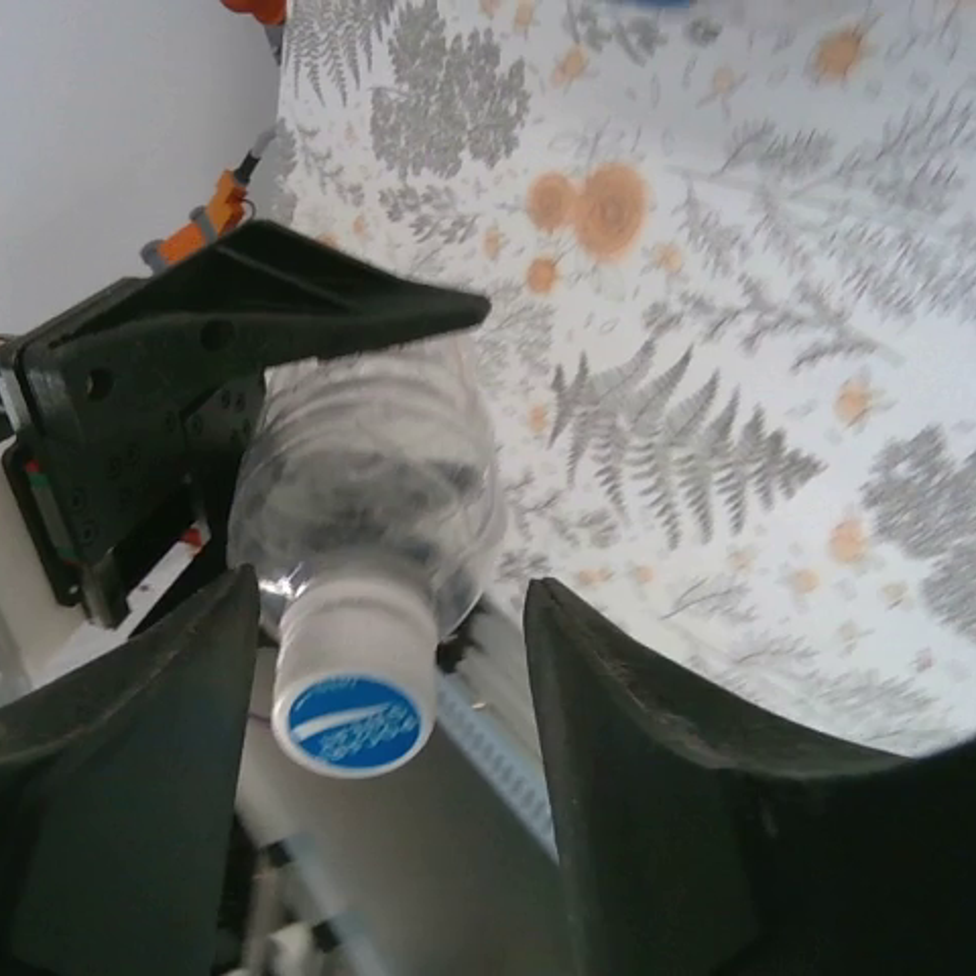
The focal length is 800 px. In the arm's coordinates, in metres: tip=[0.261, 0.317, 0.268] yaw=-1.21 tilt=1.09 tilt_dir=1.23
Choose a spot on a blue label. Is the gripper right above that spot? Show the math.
Blue label: at (352, 722)
Where the gripper would land: (391, 587)
Gap right in the image: about 0.007 m (measured in the arm's xy plane; from this camera angle, the point appears left of the landing spot)
Gap up in the image: about -0.021 m
Image right, in the arm's axes = (cos(yaw), sin(yaw)) = (cos(-1.21), sin(-1.21)) = (0.353, -0.936)
Image up, in the arm's axes = (-sin(yaw), cos(yaw)) = (0.936, 0.353)
Move = gap right * image right + gap up * image up = 0.007 * (0.353, -0.936) + (-0.021) * (0.936, 0.353) = (-0.017, -0.014) m
Target = tip + move = (0.261, 0.317) + (-0.017, -0.014) = (0.244, 0.303) m
Distance to move = sqrt((-0.017)^2 + (-0.014)^2) = 0.022 m
Lined up (within 0.02 m)? 0.022 >= 0.02, so no
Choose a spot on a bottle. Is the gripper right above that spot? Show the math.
Bottle: at (367, 519)
Where the gripper would land: (391, 587)
Gap right in the image: about -0.022 m
Gap up in the image: about 0.006 m
Image right, in the arm's axes = (cos(yaw), sin(yaw)) = (cos(-1.21), sin(-1.21)) = (0.353, -0.936)
Image up, in the arm's axes = (-sin(yaw), cos(yaw)) = (0.936, 0.353)
Move = gap right * image right + gap up * image up = -0.022 * (0.353, -0.936) + 0.006 * (0.936, 0.353) = (-0.002, 0.023) m
Target = tip + move = (0.261, 0.317) + (-0.002, 0.023) = (0.259, 0.340) m
Distance to move = sqrt((-0.002)^2 + 0.023^2) = 0.023 m
Lined up (within 0.02 m)? 0.023 >= 0.02, so no
